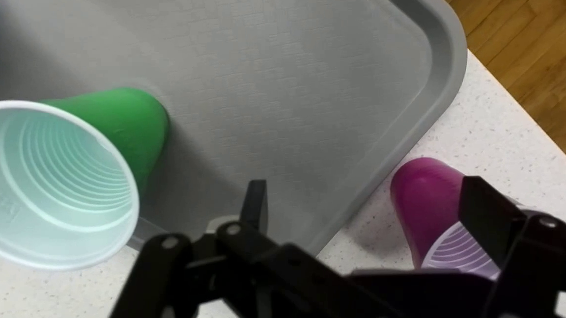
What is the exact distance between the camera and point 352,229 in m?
0.335

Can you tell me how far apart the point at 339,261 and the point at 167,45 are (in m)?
0.245

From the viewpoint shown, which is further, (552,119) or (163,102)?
(552,119)

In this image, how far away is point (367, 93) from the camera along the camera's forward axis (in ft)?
0.930

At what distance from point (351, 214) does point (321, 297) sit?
0.236 metres

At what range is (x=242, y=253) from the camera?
100mm

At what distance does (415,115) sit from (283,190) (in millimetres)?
127

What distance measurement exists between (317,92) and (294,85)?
19 mm

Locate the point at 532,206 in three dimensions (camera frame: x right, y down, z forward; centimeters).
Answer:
(23.3, 4.5, 32.8)

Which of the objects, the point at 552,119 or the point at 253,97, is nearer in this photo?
the point at 253,97

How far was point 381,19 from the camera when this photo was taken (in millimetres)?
263

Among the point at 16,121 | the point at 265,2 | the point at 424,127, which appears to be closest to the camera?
the point at 16,121

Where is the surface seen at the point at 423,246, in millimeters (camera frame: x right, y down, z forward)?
(85, 53, 215)

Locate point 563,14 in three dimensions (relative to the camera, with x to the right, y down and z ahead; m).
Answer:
(0.876, -0.452, 1.081)

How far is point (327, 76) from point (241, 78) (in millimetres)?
67

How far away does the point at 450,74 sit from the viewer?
0.867 ft

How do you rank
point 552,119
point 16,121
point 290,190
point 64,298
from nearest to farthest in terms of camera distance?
point 16,121 < point 290,190 < point 64,298 < point 552,119

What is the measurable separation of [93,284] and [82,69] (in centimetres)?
20.6

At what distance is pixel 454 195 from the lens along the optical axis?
0.233m

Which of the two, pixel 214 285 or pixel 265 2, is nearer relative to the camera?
pixel 214 285

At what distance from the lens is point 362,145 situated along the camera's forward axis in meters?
0.300

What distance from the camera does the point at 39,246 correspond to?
0.670ft

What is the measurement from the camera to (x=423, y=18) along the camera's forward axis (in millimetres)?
257
